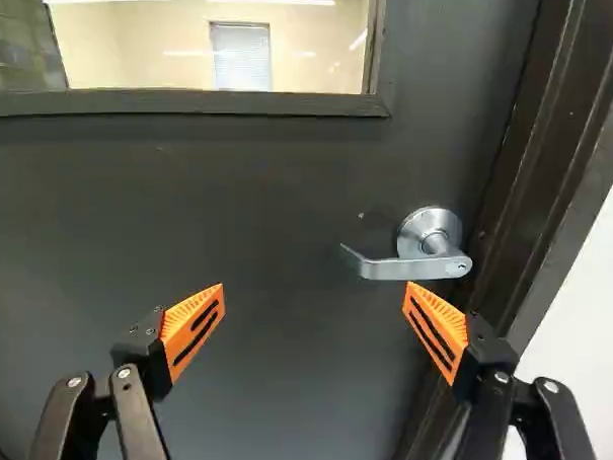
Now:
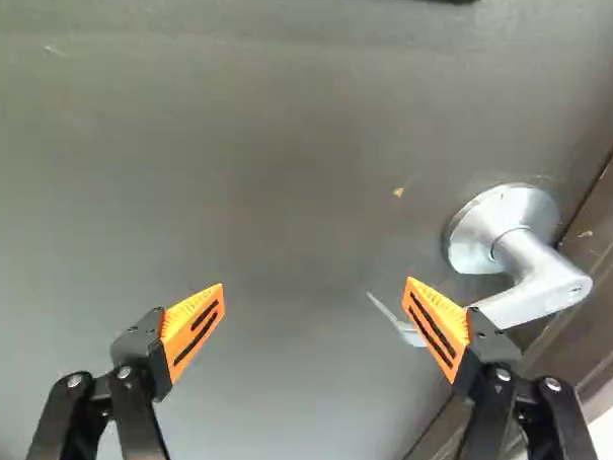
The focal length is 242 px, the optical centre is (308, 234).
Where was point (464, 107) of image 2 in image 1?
[392, 166]
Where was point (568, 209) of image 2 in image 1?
[471, 218]
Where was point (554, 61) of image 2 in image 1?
[438, 138]
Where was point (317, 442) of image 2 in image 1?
[325, 419]
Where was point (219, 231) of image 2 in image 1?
[252, 245]
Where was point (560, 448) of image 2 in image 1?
on the gripper
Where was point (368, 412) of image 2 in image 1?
[363, 385]
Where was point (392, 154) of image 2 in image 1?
[354, 193]
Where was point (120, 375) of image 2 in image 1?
on the gripper
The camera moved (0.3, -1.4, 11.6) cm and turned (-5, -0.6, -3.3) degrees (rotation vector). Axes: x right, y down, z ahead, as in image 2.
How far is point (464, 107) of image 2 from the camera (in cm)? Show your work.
Same point in image 1: (392, 166)
Lens distortion: small
With the camera's turn undone = (392, 166) rotated by (5, 0.6, 3.3) degrees = (402, 148)
Shift in x = 402 − 464 = -62 px
Pixels from centre = 402 − 308 = 94 px
Depth = (focal length × move right − pixels from centre × move ahead) / shift = (242 × 0.3 − 94 × 11.6) / (-62) = (72.6 − 1090.4) / (-62) = -1017.8 / (-62) = 16.4 cm
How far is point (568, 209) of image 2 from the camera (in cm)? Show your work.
Same point in image 1: (471, 218)
Lens distortion: too large to triangulate
Depth by eye ≈ 19.3 cm
